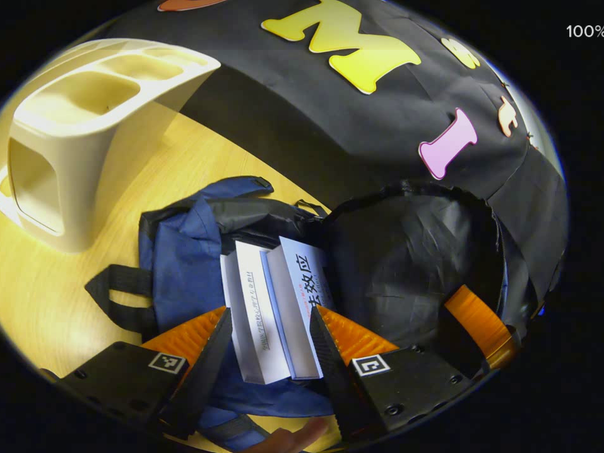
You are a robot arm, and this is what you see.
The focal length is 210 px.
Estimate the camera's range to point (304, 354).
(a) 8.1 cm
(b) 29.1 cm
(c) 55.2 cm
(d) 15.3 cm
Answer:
(d)
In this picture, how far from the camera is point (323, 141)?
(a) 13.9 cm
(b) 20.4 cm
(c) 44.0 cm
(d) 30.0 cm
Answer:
(c)
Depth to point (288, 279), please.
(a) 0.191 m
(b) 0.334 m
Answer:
(a)
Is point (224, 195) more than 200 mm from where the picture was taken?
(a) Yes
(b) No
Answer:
(a)
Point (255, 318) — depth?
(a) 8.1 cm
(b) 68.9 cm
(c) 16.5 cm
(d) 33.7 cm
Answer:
(c)
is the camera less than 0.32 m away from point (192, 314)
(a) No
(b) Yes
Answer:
(b)
